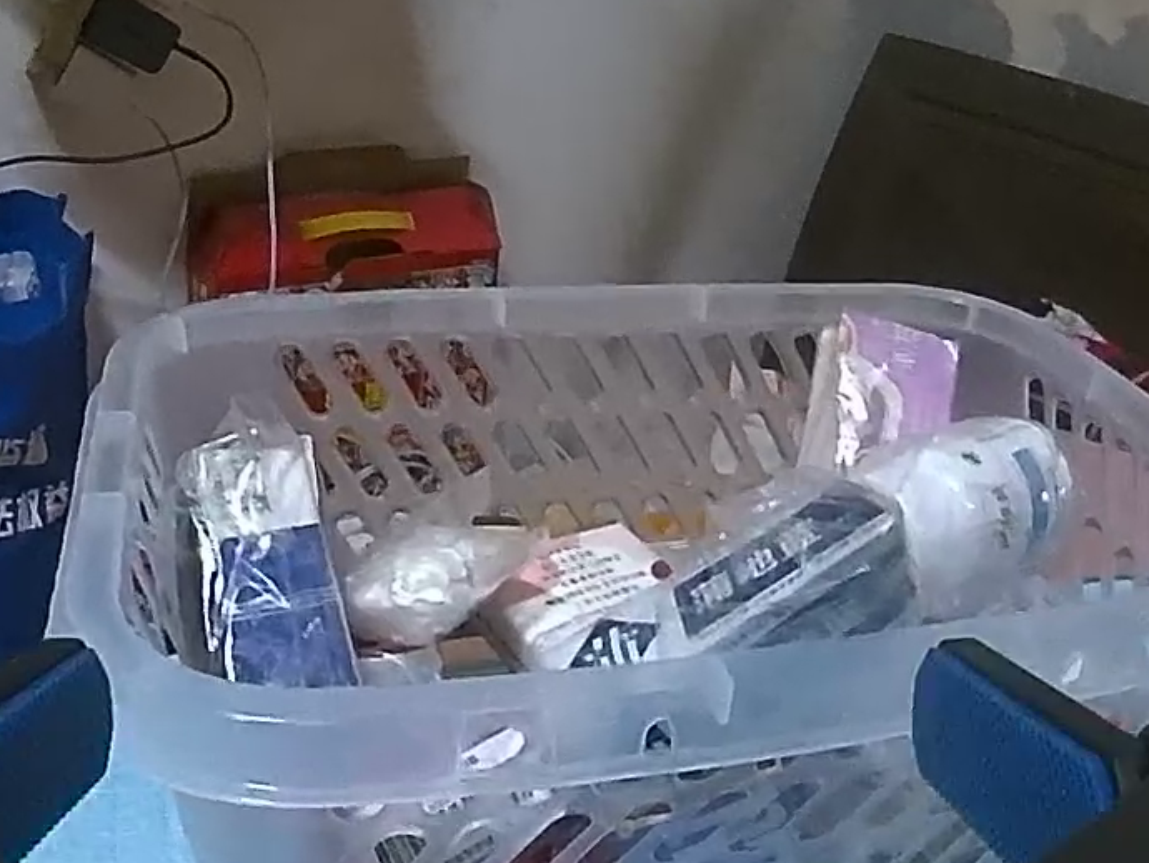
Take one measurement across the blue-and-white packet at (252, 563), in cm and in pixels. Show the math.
Real span ~ 3.2 cm
Edges: (198, 574), (329, 548)
Span in the image = sqrt((329 - 198)**2 + (574 - 548)**2) = 134 px
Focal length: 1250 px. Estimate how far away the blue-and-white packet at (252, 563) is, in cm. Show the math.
Distance from the camera = focal length * real span / span in the image = 1250 * 3.2 / 134 = 29.9 cm
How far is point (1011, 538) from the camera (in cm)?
31.4
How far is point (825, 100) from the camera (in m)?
1.33
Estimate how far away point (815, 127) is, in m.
1.33
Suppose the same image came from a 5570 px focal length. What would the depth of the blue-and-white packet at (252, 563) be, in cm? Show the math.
Distance from the camera = focal length * real span / span in the image = 5570 * 3.2 / 134 = 133.0 cm
